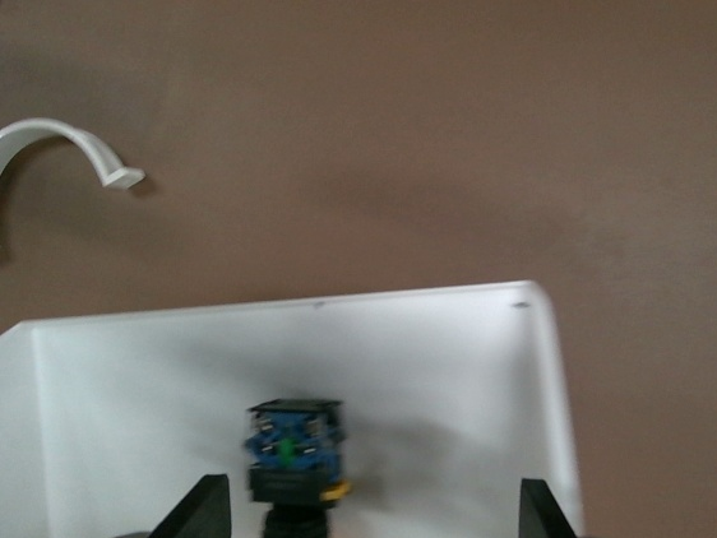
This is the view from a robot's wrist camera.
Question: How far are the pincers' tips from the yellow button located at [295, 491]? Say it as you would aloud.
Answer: Six centimetres

